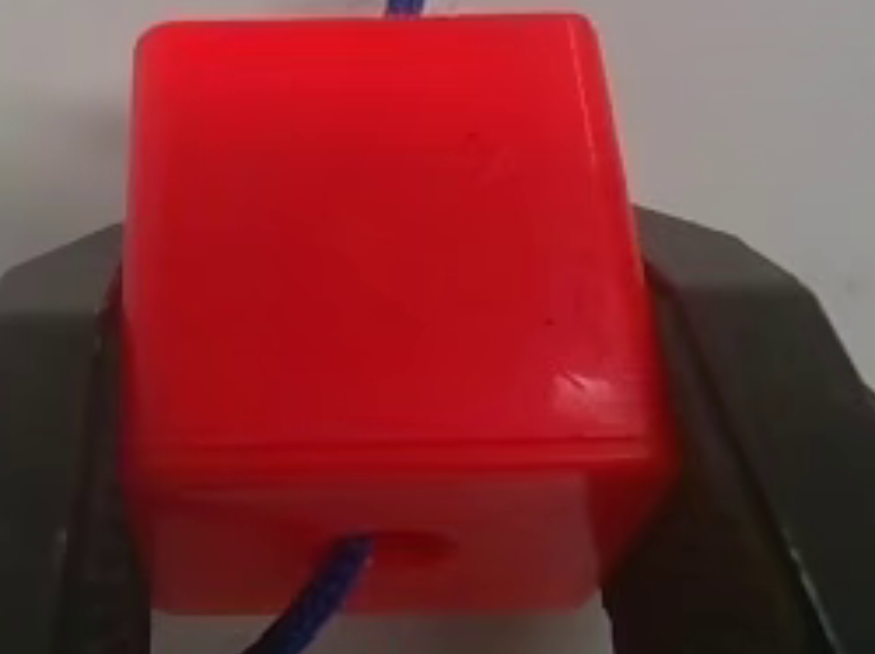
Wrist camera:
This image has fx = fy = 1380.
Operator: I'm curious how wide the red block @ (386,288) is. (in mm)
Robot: about 29 mm
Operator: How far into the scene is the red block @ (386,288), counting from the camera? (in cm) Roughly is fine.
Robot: about 8 cm
